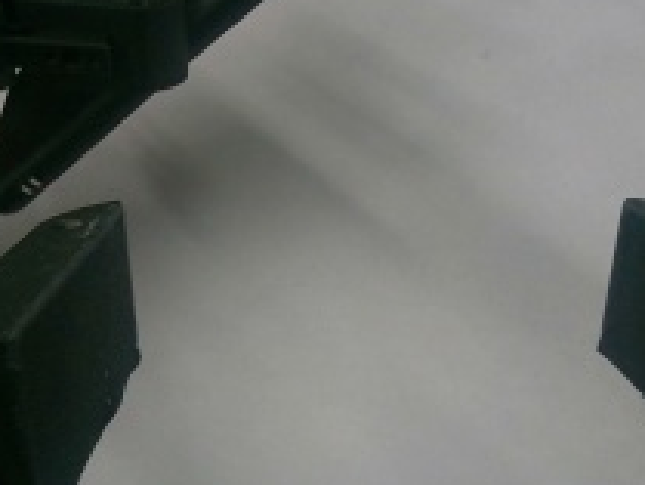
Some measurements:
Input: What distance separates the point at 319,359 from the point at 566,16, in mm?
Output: That's roughly 158 mm.
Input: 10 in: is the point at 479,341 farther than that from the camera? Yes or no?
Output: No
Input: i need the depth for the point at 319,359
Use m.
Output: Close to 0.216 m.
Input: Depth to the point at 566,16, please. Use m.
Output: Roughly 0.252 m.
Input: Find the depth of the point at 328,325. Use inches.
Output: I'd estimate 8.7 in.
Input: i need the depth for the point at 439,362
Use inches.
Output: It's roughly 7.9 in from the lens.
